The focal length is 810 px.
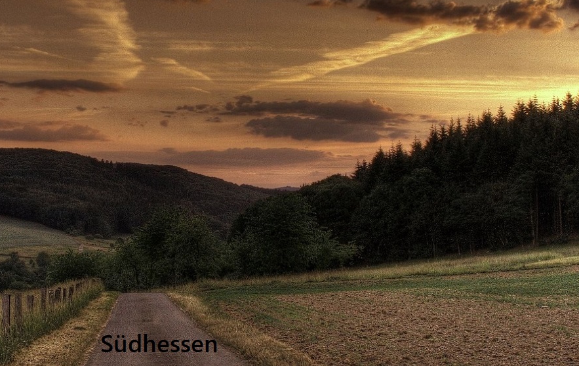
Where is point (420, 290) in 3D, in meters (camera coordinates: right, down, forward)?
(7.26, 6.07, 47.44)

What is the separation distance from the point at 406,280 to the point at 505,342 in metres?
42.5

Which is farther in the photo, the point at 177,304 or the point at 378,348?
the point at 177,304

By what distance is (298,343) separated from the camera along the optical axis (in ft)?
72.9

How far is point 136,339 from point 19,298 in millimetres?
3838

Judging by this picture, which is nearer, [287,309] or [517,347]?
[517,347]

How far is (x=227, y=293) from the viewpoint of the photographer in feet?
196

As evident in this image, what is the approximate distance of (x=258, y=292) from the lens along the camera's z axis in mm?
58329

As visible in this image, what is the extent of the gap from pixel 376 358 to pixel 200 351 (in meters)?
4.83

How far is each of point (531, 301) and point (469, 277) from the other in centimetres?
2649

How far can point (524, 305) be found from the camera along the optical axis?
33.3 m

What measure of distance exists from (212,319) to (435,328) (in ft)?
29.8

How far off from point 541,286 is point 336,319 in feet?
58.1

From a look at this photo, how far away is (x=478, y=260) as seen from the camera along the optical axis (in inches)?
3176

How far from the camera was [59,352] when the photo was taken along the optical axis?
19.4 meters

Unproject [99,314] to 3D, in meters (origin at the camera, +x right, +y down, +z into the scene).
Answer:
(-8.56, 5.92, 35.78)

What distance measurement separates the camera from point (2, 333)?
64.4ft

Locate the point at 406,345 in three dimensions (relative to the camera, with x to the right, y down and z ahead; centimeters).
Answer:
(290, 411, 2126)

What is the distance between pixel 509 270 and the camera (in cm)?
6446

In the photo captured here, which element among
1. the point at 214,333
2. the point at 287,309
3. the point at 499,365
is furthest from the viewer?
the point at 287,309

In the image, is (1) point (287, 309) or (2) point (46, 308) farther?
(1) point (287, 309)

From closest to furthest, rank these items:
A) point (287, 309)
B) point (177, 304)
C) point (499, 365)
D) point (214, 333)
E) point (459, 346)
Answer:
point (499, 365)
point (459, 346)
point (214, 333)
point (287, 309)
point (177, 304)

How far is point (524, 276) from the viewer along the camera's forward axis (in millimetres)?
55300
